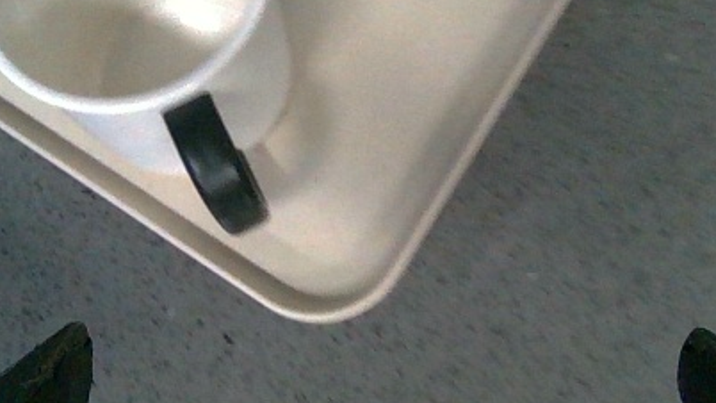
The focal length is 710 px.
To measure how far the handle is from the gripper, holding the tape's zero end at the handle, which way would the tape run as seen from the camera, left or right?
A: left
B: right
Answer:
B: right
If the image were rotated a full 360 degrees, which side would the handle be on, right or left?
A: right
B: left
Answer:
B: left
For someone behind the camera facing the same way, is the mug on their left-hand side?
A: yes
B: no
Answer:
A: yes
